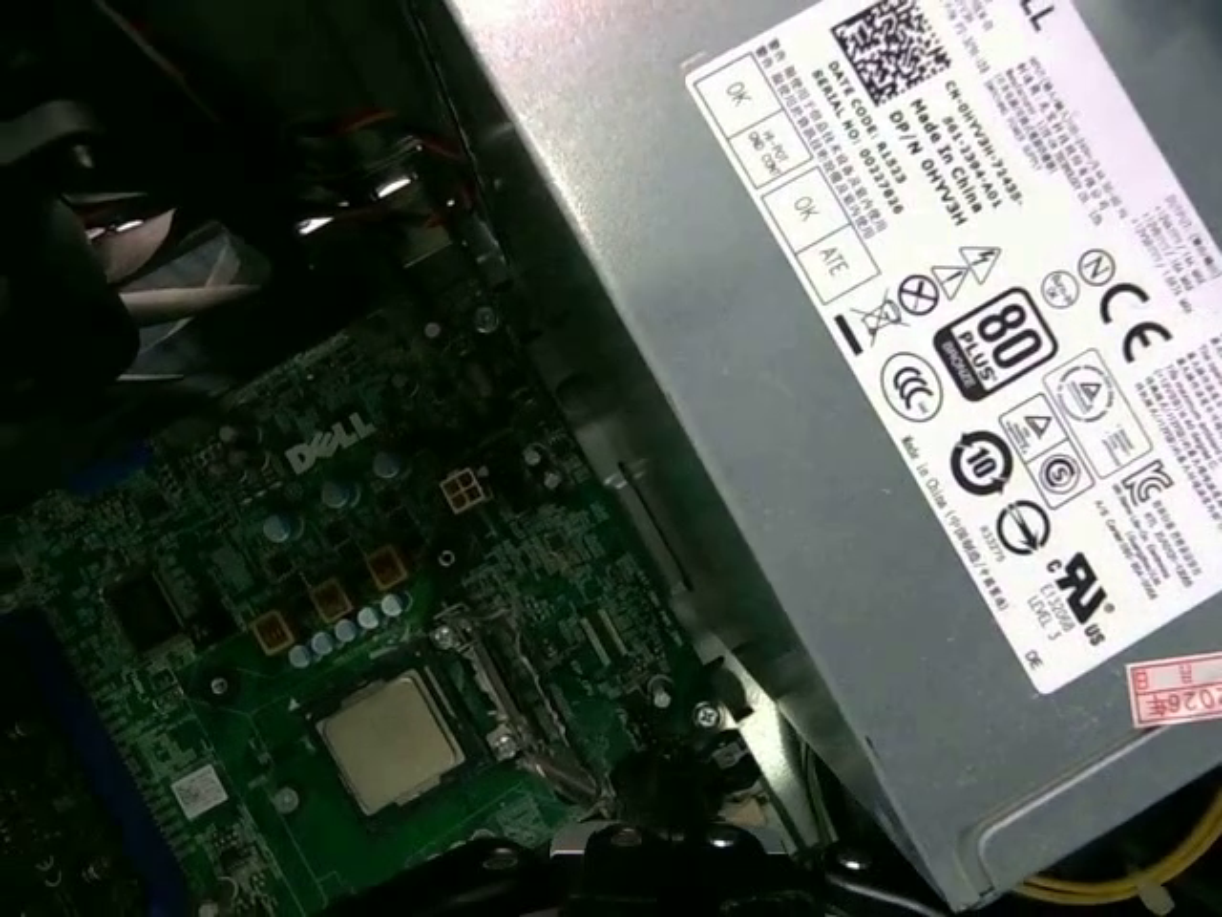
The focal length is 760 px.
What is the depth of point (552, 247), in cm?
10.5
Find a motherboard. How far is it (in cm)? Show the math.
Pixel: (367, 631)
Endpoints: (124, 763), (610, 494)
Span in pixels = √((610 - 124)² + (763 - 494)²) = 555 px
True span ≈ 16.1 cm
Distance from the camera = focal length · true span / span in pixels = 760 · 16.1 / 555 = 22.0 cm
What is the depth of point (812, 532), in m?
0.08
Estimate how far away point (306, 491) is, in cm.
22.1
